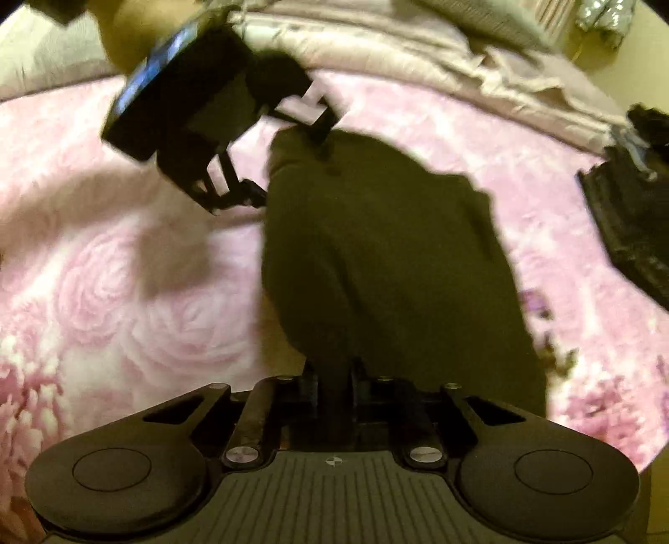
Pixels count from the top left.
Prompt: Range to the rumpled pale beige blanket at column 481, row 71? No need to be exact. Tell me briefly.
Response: I'd say 0.43 meters.

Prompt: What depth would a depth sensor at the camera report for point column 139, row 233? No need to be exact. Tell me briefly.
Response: Point column 139, row 233 sits about 0.23 meters away.

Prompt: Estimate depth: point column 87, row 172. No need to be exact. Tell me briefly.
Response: The camera is 0.24 meters from point column 87, row 172.

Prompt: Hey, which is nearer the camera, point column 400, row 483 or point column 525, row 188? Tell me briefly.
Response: Closer: point column 400, row 483

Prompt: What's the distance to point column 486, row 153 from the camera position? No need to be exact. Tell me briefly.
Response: Roughly 0.41 meters from the viewpoint.

